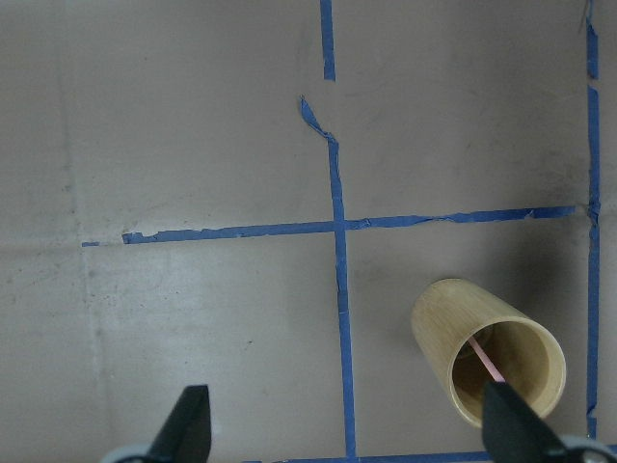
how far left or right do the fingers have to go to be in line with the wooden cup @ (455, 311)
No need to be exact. Right: 10cm
